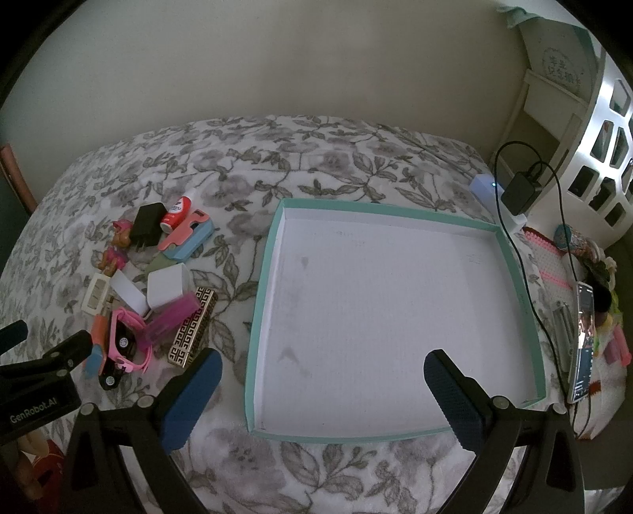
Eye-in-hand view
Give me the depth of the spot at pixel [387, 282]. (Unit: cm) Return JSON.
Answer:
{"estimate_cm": 24.1}
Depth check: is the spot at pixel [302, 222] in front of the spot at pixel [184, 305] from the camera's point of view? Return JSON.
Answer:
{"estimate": false}
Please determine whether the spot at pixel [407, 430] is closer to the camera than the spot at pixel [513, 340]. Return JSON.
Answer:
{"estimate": true}
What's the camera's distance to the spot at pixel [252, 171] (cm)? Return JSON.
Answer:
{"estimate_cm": 30.7}
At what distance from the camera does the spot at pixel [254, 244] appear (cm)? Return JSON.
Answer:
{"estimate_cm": 26.1}
